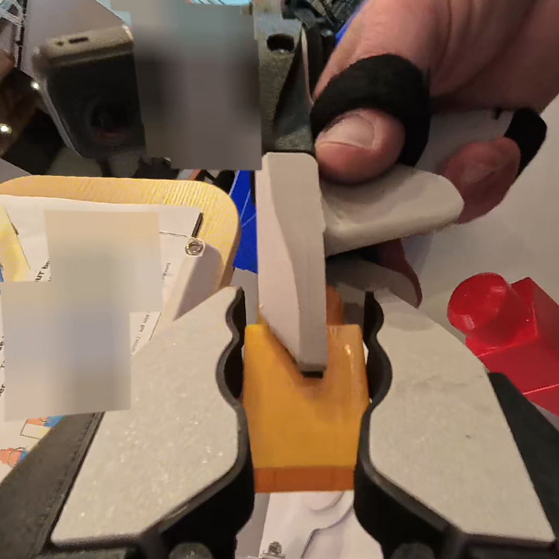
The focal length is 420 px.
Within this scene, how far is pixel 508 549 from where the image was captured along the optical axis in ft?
0.18

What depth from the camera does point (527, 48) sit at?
0.524 ft

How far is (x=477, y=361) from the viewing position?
90 millimetres

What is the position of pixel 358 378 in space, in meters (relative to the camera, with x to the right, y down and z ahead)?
(0.020, 0.025, 0.099)

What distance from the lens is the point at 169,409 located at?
3.21 inches

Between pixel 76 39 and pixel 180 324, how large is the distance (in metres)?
0.14

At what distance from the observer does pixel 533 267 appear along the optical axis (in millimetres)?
262

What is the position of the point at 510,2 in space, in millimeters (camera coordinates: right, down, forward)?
(77, -89, 147)

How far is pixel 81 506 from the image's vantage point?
0.06 meters

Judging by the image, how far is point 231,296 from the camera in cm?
12.0

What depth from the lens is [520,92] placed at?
0.17 m

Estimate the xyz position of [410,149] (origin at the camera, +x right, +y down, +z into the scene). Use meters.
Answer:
(0.040, -0.037, 0.129)

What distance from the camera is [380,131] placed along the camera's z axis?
117 mm
